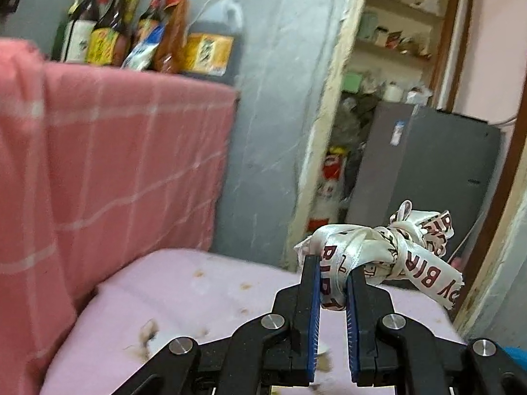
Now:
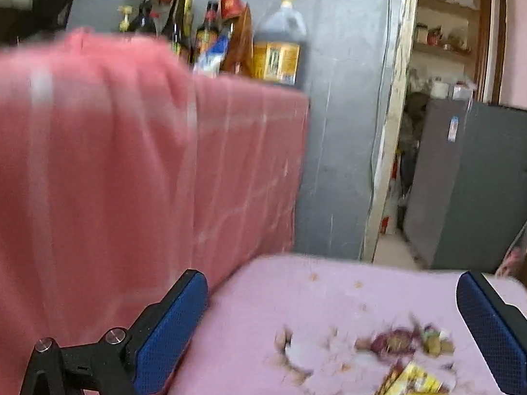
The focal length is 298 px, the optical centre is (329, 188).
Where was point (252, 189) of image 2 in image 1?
[144, 181]
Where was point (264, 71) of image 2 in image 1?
[194, 62]
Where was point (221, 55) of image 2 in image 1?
[155, 44]
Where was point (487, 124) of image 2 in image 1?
[433, 130]
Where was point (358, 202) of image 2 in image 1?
[283, 201]
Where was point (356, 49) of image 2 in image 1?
[293, 44]
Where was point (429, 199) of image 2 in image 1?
[369, 203]
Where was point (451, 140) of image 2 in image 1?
[394, 144]
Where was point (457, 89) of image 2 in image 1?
[411, 95]
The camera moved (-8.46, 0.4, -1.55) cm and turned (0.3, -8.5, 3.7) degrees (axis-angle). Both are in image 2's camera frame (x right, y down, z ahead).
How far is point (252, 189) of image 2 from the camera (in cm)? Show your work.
Match in image 1: (144, 181)
Lens distortion: too large to triangulate
Estimated depth: about 36.4 cm
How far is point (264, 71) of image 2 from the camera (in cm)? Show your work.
Match in image 1: (194, 62)
Lens distortion: too large to triangulate
Estimated depth: about 65.3 cm
